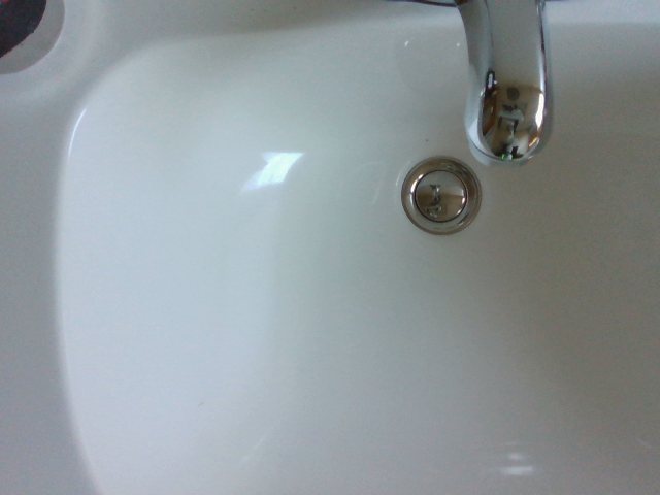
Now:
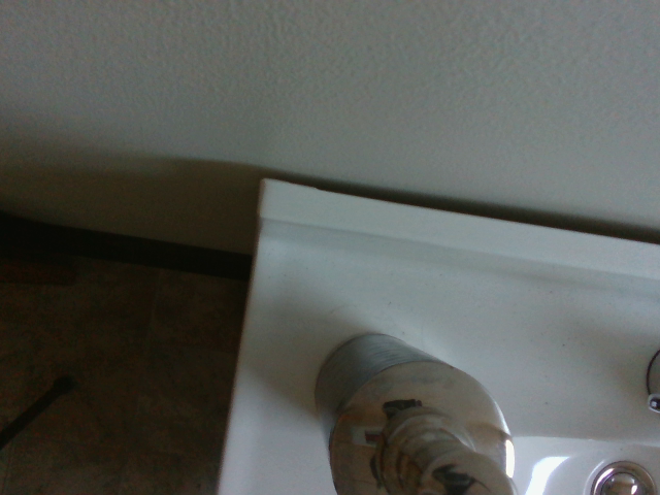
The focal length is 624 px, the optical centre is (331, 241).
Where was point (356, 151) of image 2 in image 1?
out of view
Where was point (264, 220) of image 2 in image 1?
out of view
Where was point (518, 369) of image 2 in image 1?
out of view
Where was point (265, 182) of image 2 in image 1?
out of view
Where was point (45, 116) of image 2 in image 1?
out of view
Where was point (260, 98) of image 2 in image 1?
out of view
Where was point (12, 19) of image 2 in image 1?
out of view
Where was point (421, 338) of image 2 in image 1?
out of view
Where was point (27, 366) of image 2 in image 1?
out of view
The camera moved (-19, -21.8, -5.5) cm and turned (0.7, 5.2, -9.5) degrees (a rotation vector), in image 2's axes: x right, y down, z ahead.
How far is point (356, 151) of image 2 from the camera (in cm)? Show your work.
Match in image 1: out of view, so can't triangulate
Estimated depth ~ 25.6 cm
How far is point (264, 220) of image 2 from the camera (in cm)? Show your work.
Match in image 1: out of view, so can't triangulate
Estimated depth ~ 30.5 cm
